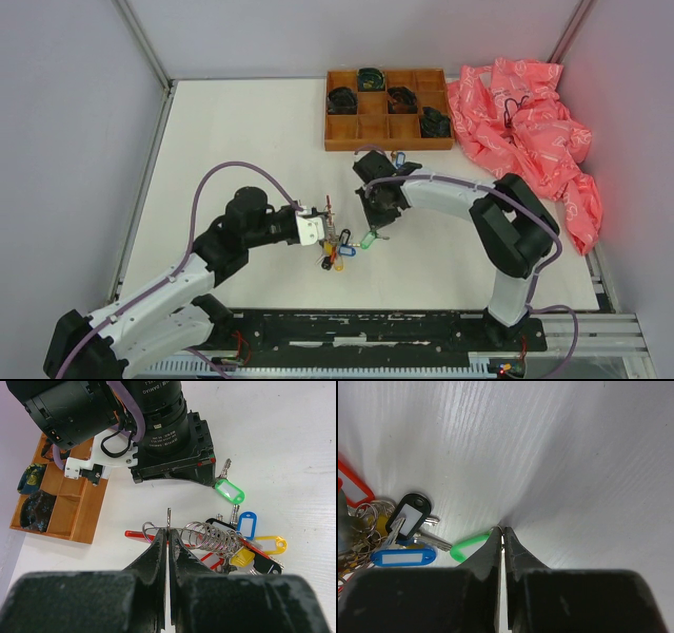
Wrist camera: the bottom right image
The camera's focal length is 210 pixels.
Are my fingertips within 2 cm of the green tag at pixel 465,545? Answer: no
